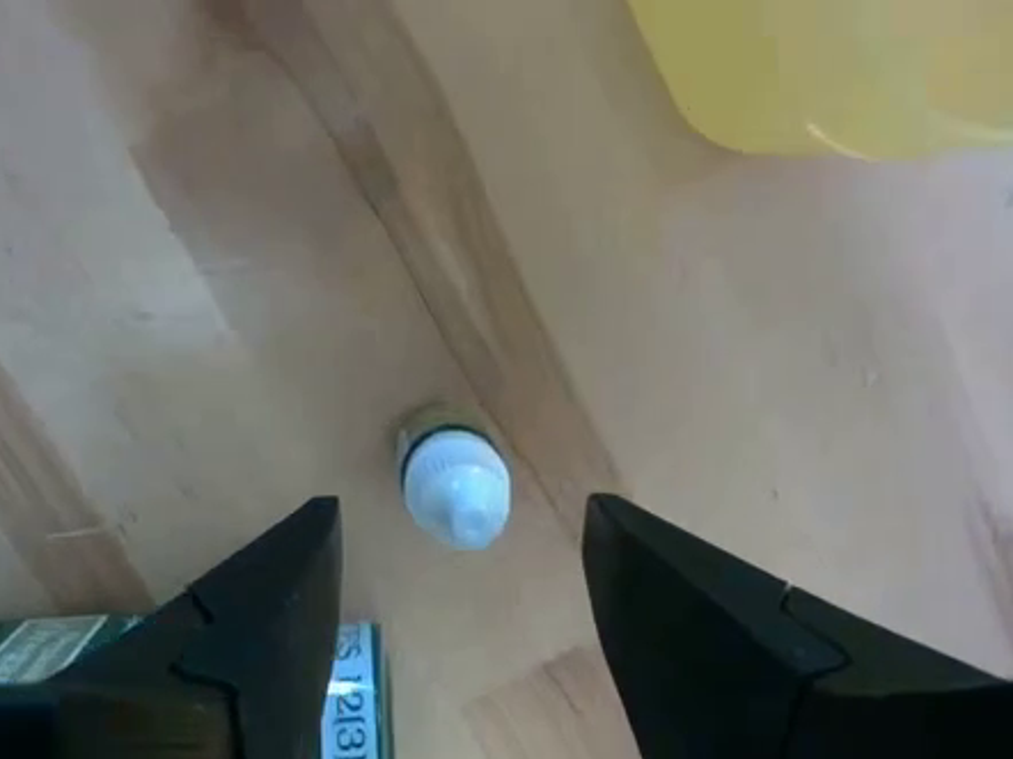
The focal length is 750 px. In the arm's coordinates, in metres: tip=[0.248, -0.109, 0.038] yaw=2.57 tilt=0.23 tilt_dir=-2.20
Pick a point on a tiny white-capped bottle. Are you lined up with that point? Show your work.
Tiny white-capped bottle: at (452, 487)
Going straight down, the gripper lands at: (475, 527)
Offset right in the image ~ -0.004 m
Offset up in the image ~ 0.006 m
Image right, in the arm's axes = (cos(yaw), sin(yaw)) = (cos(2.57), sin(2.57)) = (-0.841, 0.541)
Image up, in the arm's axes = (-sin(yaw), cos(yaw)) = (-0.541, -0.841)
Move = offset right * image right + offset up * image up = -0.004 * (-0.841, 0.541) + 0.006 * (-0.541, -0.841) = (0.000, -0.007) m
New position = tip + move = (0.248, -0.109) + (0.000, -0.007) = (0.248, -0.116) m
Length of the move = sqrt(0.000**2 + (-0.007)**2) = 0.007 m
Lined up (within 0.02 m)? 0.007 < 0.02, so yes
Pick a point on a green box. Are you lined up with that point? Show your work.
Green box: at (26, 654)
Going straight down, the gripper lands at: (475, 527)
Offset right in the image ~ -0.082 m
Offset up in the image ~ -0.032 m
Image right, in the arm's axes = (cos(yaw), sin(yaw)) = (cos(2.57), sin(2.57)) = (-0.841, 0.541)
Image up, in the arm's axes = (-sin(yaw), cos(yaw)) = (-0.541, -0.841)
Move = offset right * image right + offset up * image up = -0.082 * (-0.841, 0.541) + (-0.032) * (-0.541, -0.841) = (0.086, -0.017) m
New position = tip + move = (0.248, -0.109) + (0.086, -0.017) = (0.334, -0.126) m
Length of the move = sqrt(0.086**2 + (-0.017)**2) = 0.088 m
Lined up (within 0.02 m)? 0.088 >= 0.02, so no
